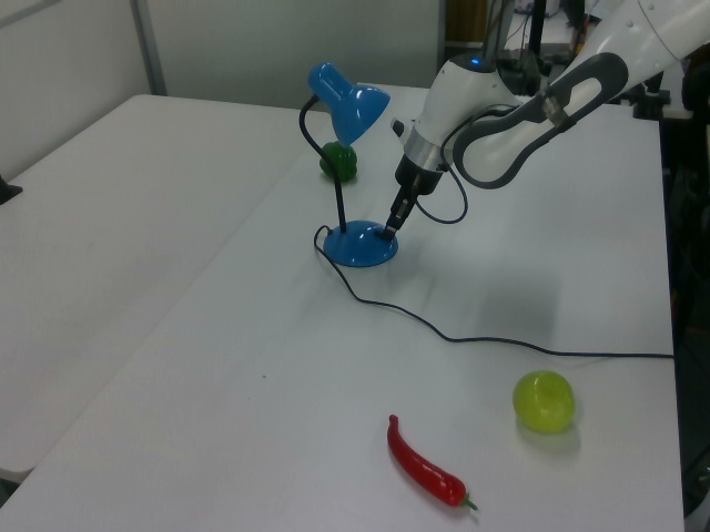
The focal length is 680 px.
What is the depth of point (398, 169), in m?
1.139
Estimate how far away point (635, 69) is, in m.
0.880
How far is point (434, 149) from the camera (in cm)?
106.8
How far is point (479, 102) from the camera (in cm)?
102.2
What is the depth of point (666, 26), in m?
0.851
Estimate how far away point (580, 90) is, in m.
0.888
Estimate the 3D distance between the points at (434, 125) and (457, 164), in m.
0.091
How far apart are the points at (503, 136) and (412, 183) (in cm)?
21.9
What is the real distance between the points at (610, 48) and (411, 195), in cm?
38.8
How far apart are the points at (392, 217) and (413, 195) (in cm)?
5.1
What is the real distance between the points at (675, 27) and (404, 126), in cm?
42.4
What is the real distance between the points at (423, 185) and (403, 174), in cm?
3.8
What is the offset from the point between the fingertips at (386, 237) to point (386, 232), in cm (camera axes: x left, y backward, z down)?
0.1, 2.3, -0.9
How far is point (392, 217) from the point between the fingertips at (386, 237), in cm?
10.4
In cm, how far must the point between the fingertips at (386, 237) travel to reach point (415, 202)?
10.8
